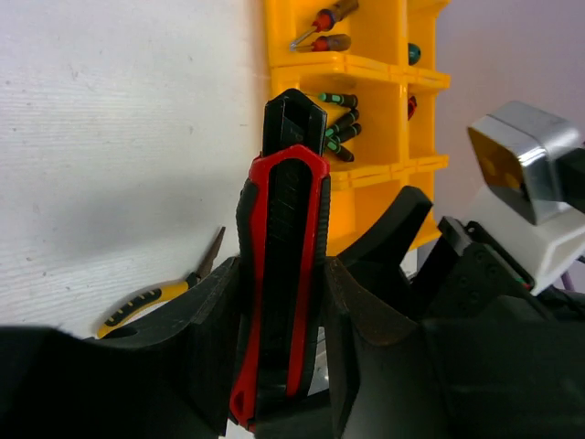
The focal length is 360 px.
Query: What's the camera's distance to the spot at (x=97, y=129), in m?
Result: 0.280 meters from the camera.
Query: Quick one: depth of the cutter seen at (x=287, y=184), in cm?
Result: About 12.7 centimeters from the camera.
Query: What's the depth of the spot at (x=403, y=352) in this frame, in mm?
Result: The spot at (x=403, y=352) sits about 44 millimeters away.
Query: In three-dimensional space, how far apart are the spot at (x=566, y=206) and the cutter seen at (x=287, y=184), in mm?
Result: About 118 millimeters, straight-line.
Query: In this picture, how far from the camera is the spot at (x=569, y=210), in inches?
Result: About 5.8 inches from the camera.
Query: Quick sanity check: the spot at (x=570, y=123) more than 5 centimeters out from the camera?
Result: yes
